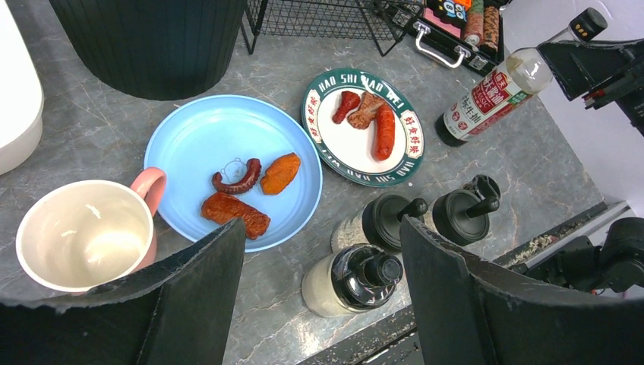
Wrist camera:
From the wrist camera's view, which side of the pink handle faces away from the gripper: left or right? left
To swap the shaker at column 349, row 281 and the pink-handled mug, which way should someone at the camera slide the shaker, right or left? left
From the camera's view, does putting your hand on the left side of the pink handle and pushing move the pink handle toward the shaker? yes
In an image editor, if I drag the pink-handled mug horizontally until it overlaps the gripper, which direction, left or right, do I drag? right
